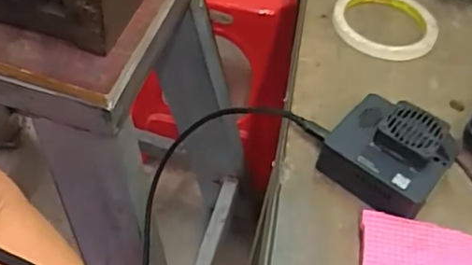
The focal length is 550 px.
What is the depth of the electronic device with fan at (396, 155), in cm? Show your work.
Edges: (342, 120), (436, 185)
True size ≈ 8.4 cm
Size in the image = √((436 - 342)² + (185 - 120)²) = 114 px
Distance = focal length × true size / size in the image = 550 × 8.4 / 114 = 40.5 cm
